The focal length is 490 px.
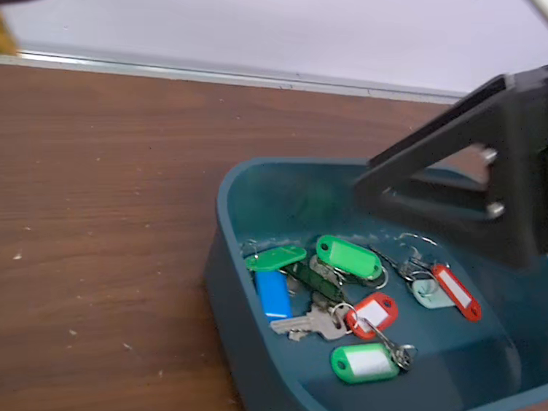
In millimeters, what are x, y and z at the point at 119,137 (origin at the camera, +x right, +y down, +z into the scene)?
(-115, -47, 361)

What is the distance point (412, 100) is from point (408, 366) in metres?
0.368

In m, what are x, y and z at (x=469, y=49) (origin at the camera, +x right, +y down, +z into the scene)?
(0.259, -0.194, 0.652)

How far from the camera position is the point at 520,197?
0.630ft

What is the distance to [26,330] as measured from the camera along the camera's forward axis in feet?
0.802

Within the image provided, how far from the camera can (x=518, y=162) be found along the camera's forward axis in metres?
0.189

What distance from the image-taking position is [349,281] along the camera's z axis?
0.348m

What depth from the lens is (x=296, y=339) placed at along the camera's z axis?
0.996 feet

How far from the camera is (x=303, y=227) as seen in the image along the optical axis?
36.6cm

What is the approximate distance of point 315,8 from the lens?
508 mm

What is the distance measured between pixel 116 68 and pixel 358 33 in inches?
11.08

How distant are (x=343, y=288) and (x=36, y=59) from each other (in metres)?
0.289

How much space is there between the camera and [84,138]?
347mm

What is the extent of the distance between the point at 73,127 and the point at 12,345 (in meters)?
0.163

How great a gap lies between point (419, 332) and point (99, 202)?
23.2 cm

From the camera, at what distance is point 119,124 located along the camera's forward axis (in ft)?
1.216

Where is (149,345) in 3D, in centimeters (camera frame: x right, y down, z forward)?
(-6.7, 7.0, 26.6)

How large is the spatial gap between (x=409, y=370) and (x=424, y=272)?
3.46 inches
